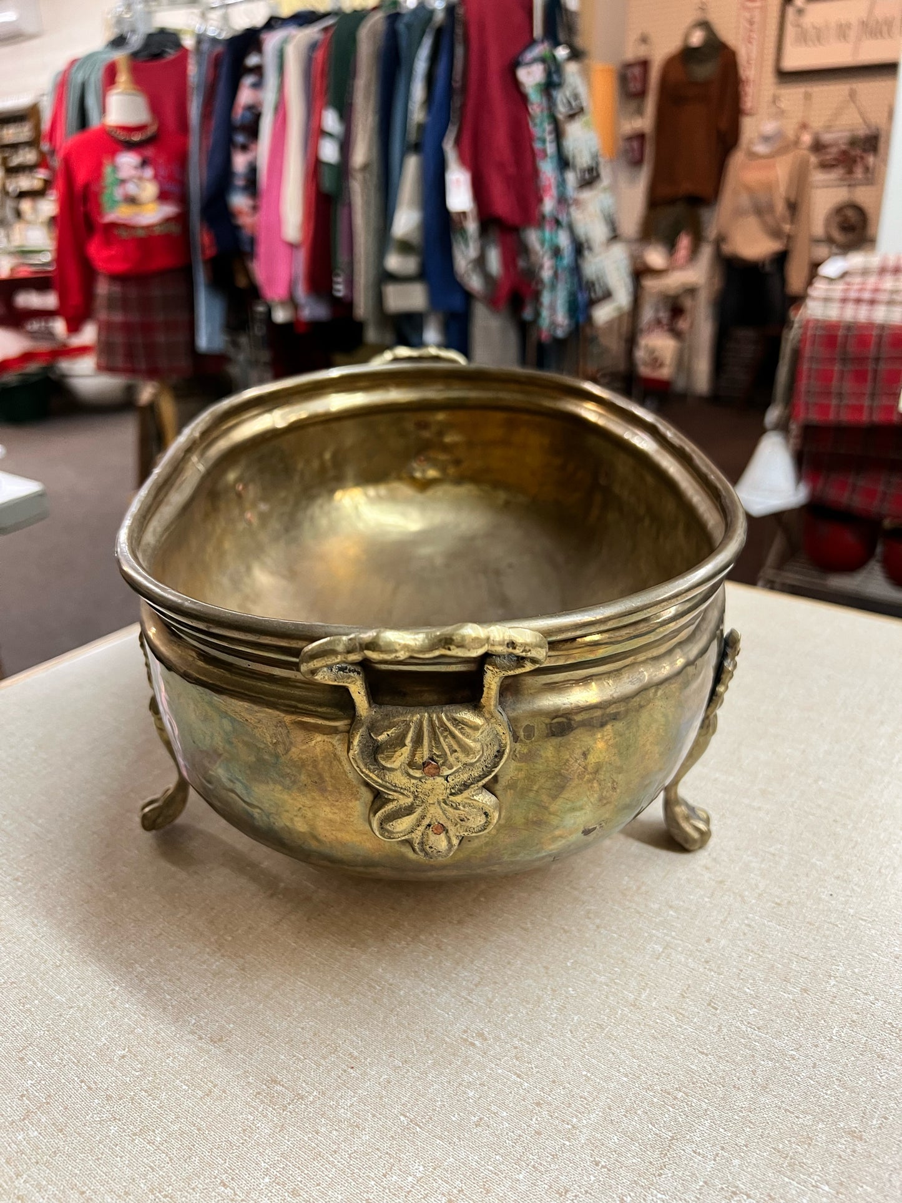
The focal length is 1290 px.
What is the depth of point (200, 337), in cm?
358.6
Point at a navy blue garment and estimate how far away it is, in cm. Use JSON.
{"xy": [225, 132], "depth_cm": 330.8}
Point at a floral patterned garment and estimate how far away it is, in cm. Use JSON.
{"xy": [551, 198], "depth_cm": 296.2}
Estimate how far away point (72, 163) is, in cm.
334.5
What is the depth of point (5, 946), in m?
1.66
